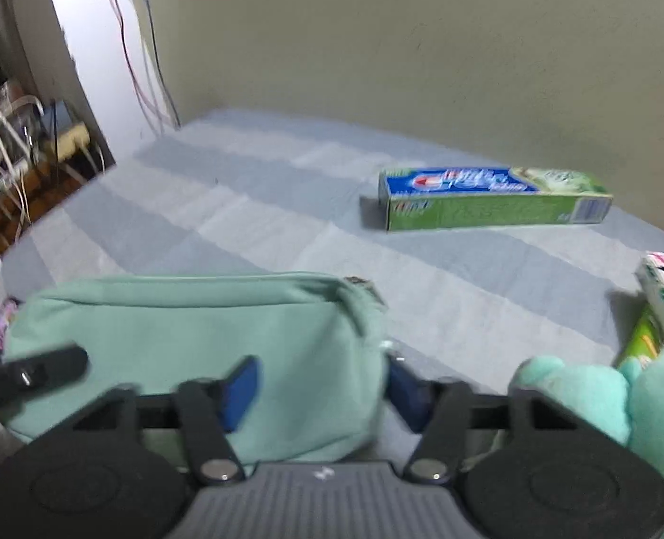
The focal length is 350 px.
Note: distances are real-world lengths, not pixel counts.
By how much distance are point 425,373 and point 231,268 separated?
0.145 metres

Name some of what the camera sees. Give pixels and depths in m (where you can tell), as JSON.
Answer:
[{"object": "striped bed", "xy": [267, 202], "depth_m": 0.285}, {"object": "toothpaste box", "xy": [490, 197], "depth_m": 0.224}, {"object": "teal plush toy", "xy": [600, 402]}, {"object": "green zip pouch", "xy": [201, 335], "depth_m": 0.156}]

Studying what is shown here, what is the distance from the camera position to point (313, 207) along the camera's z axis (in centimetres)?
27.5

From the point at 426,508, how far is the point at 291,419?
0.276ft

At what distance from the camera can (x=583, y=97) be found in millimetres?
232

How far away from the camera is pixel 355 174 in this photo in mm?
302

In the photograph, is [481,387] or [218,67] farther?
[218,67]

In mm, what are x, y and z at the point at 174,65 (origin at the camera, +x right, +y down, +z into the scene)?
(-280, -371, 513)

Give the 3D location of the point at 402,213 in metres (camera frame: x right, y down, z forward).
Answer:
(0.048, -0.038, 0.235)

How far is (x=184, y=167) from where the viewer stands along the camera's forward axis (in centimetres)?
35.5

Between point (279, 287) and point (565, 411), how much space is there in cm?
13.1

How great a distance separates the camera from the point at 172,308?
0.547ft

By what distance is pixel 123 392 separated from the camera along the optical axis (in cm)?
7.9

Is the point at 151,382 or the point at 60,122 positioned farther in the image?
the point at 60,122

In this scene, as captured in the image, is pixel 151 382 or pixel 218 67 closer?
pixel 151 382

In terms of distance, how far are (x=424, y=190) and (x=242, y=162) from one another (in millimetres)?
199

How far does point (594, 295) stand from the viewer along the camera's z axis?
186 millimetres

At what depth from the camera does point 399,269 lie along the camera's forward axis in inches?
8.67
